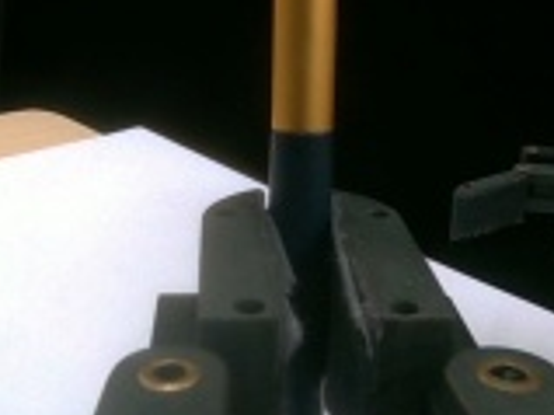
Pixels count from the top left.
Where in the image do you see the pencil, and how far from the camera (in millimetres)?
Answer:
x=301, y=19, 94mm
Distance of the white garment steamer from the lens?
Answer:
The camera can't see the white garment steamer from here.
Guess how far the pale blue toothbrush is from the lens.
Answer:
I can't answer that: there isn't a pale blue toothbrush in the photo.
